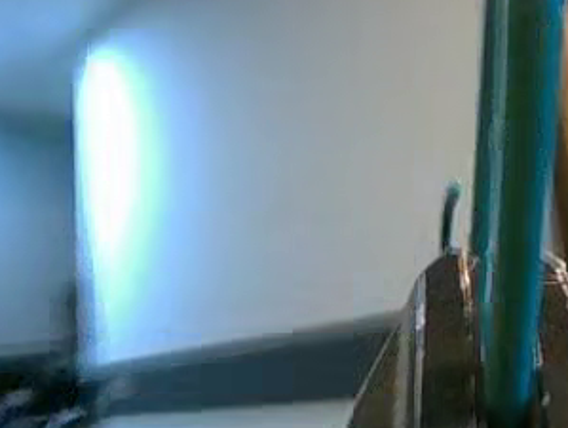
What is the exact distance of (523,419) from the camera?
0.073 meters

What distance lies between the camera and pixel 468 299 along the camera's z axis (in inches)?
3.09

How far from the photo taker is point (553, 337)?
7.4 cm

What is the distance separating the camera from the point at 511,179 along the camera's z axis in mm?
74

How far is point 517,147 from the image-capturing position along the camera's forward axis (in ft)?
0.238

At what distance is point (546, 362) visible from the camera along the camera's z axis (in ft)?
0.238

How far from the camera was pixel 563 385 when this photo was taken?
0.229 ft

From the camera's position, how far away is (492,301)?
0.072m

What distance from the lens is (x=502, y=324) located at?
7.2 cm
